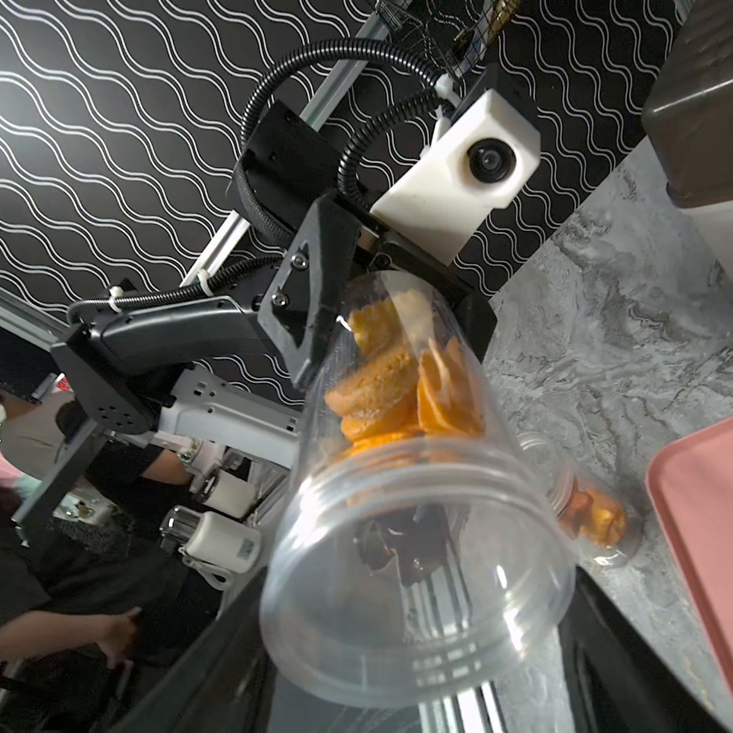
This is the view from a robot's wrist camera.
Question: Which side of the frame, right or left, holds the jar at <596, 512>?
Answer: right

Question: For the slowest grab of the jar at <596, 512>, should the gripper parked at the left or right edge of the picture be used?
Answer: left

